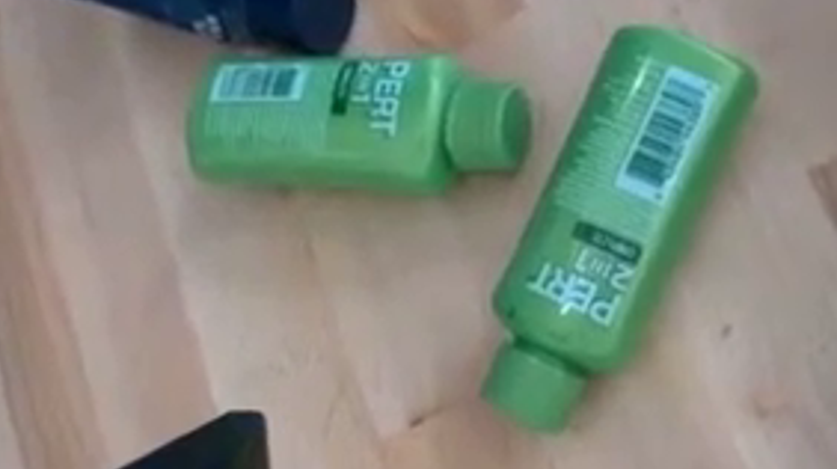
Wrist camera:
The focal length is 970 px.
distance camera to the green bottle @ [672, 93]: 223 mm
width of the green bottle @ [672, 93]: 35 mm
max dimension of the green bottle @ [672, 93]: 98 mm
